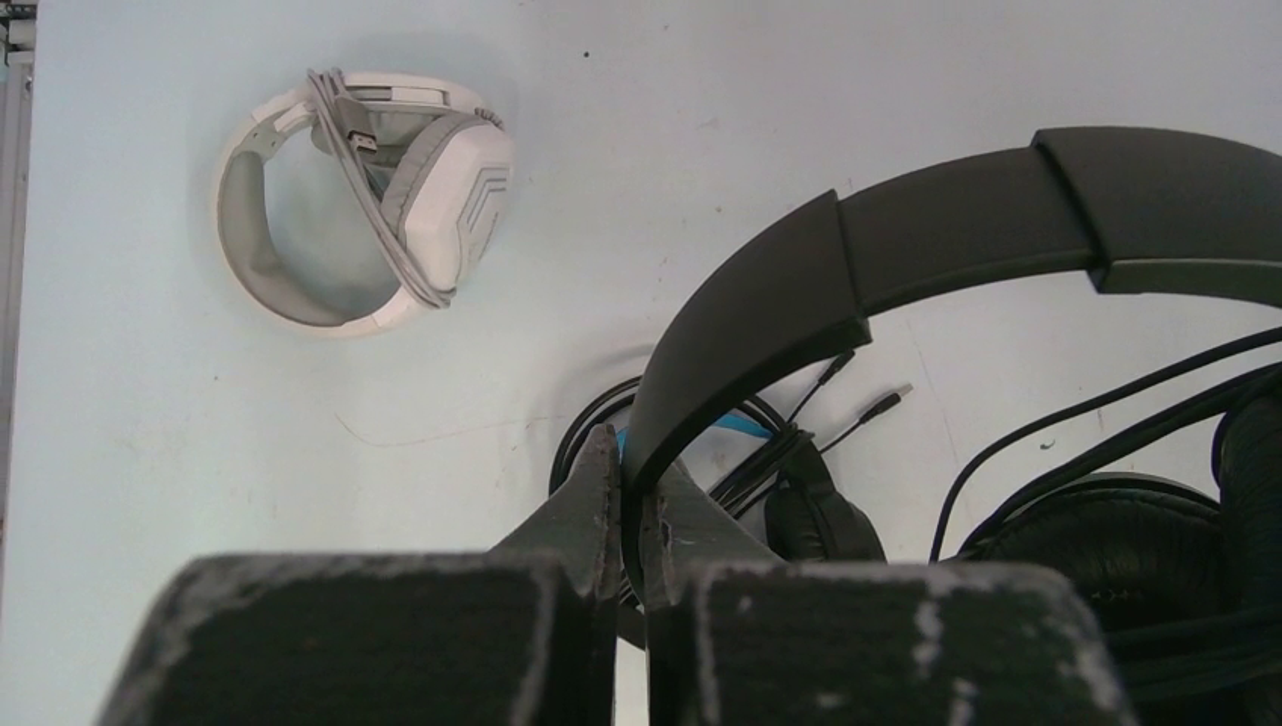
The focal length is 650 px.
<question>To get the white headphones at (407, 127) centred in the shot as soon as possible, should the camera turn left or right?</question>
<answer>left</answer>
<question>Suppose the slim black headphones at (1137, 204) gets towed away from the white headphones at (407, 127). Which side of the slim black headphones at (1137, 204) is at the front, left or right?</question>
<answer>right</answer>
